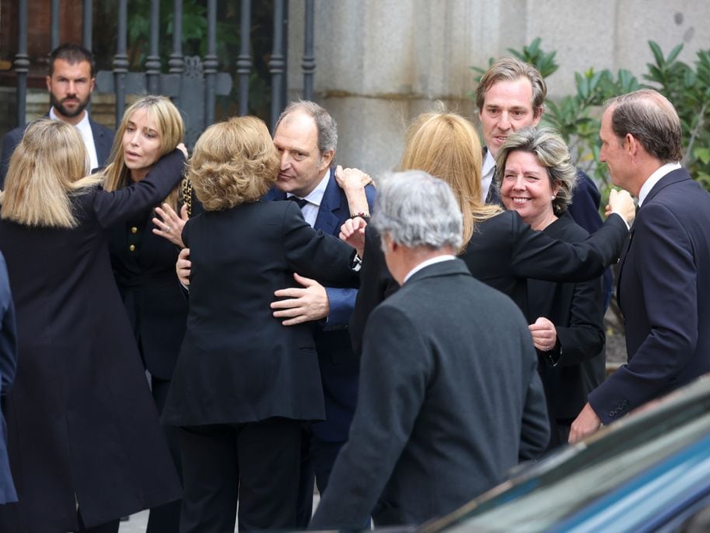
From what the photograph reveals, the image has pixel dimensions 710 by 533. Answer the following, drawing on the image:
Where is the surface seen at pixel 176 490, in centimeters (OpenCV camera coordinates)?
(-72, 90, 1061)

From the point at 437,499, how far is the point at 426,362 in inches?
15.9

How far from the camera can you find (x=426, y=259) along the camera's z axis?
6839mm

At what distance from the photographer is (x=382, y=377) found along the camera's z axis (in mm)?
6418

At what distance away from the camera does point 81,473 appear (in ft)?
33.6

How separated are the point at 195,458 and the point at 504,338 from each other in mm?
3091

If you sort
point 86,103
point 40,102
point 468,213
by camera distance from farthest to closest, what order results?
point 40,102 > point 86,103 > point 468,213

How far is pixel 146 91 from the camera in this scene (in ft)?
47.1

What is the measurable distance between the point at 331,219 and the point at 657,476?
239 inches

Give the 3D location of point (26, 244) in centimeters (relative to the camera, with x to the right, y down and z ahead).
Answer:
(-124, -8, 992)

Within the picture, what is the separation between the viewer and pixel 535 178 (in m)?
9.45

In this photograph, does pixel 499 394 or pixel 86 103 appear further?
pixel 86 103

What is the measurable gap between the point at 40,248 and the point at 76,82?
133 inches

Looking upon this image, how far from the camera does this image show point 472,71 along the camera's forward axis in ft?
51.4

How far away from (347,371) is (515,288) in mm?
1446

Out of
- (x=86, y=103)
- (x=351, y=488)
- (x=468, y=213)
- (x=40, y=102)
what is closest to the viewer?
(x=351, y=488)

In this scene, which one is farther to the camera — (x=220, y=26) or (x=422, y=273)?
(x=220, y=26)

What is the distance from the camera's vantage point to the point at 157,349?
437 inches

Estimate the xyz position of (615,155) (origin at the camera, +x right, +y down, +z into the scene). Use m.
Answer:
(0.88, -0.38, 8.94)

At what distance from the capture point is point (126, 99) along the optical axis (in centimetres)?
1602

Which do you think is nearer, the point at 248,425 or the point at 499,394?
the point at 499,394

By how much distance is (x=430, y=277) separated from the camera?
266 inches

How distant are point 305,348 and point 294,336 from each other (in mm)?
99
